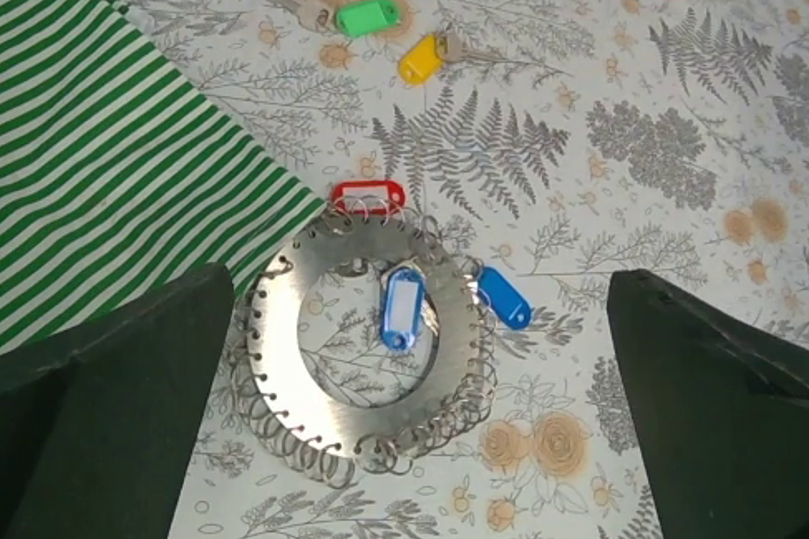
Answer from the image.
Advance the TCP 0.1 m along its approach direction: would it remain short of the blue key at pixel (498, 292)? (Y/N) Y
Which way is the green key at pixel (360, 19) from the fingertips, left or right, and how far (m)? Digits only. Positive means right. -0.046
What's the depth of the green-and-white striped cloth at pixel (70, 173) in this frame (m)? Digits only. 0.334
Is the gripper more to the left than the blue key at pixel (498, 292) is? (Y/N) Y
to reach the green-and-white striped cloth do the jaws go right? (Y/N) N
